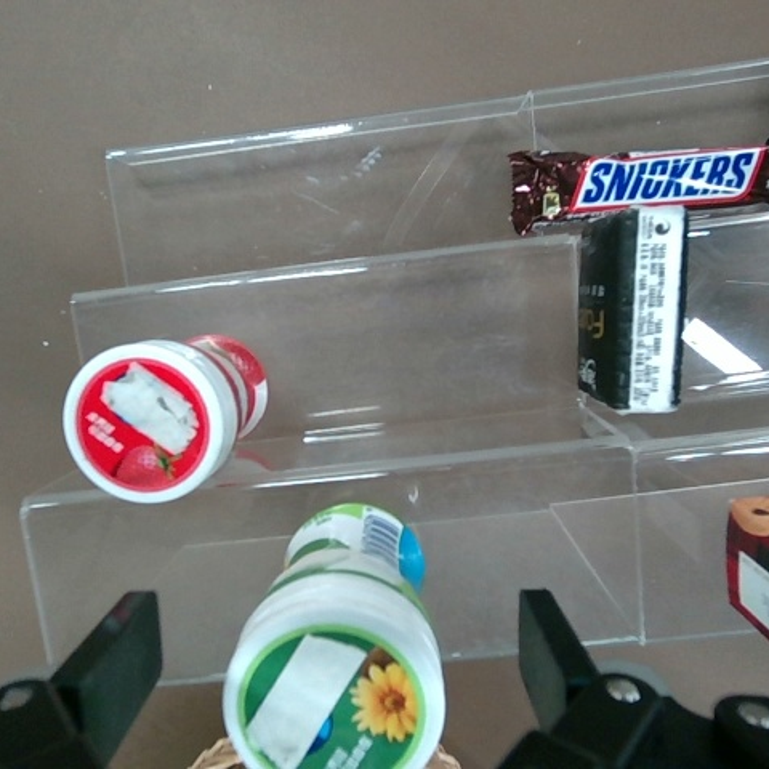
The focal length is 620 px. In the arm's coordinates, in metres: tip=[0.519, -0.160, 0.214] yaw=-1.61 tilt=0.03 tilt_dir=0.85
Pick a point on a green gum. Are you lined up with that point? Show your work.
Green gum: at (334, 672)
Spot straight below the gripper: (342, 597)
Offset right in the image ≈ 0.000 m
Offset up in the image ≈ -0.013 m
Image right, in the arm's axes = (cos(yaw), sin(yaw)) = (cos(-1.61), sin(-1.61)) = (-0.039, -0.999)
Image up, in the arm's axes = (-sin(yaw), cos(yaw)) = (0.999, -0.039)
Move = offset right × image right + offset up × image up = 0.000 × (-0.039, -0.999) + (-0.013) × (0.999, -0.039) = (-0.013, 0.001) m
New position = tip + move = (0.519, -0.160) + (-0.013, 0.001) = (0.506, -0.159) m
Length of the move = √((-0.013)² + 0.001²) = 0.013 m
Lined up (within 0.02 m)? 0.013 < 0.02, so yes
